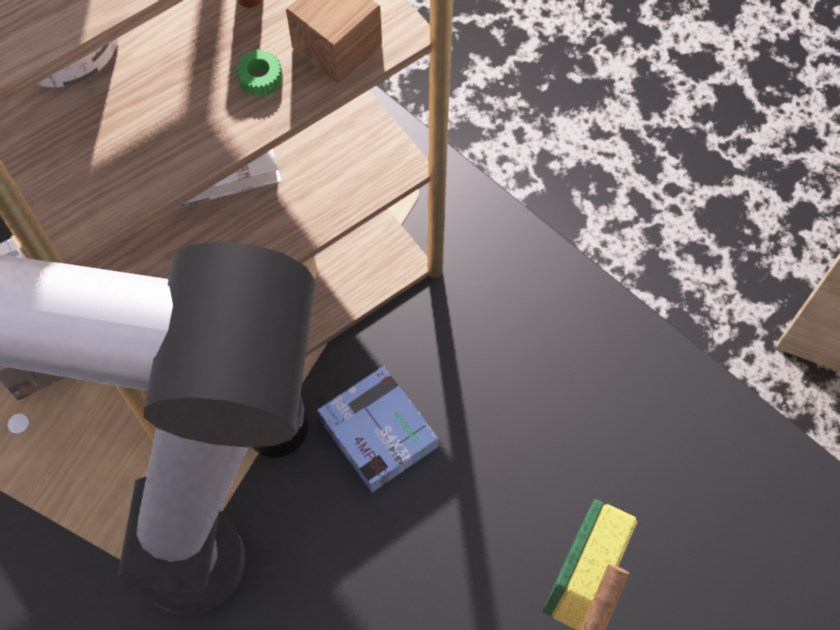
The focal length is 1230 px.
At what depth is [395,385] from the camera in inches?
45.58

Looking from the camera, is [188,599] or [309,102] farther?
[188,599]

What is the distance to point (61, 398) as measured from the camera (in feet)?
3.876

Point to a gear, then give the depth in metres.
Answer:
[257, 63], 0.861 metres

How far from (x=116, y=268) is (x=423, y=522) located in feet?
1.190

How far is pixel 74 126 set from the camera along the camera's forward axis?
0.849m

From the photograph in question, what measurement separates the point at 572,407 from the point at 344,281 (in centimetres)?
25.5

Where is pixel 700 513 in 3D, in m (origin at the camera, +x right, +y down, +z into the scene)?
(0.260, 0.183, 1.138)

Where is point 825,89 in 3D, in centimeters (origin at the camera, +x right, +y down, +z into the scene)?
(75.5, -41.9, 228.8)

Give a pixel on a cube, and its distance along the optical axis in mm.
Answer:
(335, 33), 825 mm

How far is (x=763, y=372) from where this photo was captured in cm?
206.6

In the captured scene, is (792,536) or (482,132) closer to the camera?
(792,536)

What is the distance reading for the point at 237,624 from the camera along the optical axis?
43.23 inches

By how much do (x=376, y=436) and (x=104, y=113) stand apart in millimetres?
420

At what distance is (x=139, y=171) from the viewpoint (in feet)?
2.739

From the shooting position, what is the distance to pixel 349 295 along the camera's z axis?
1.212m

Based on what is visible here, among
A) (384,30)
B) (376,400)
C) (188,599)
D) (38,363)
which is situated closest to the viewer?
(38,363)

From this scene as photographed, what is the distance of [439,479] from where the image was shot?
3.775ft

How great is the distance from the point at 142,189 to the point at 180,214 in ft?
0.676
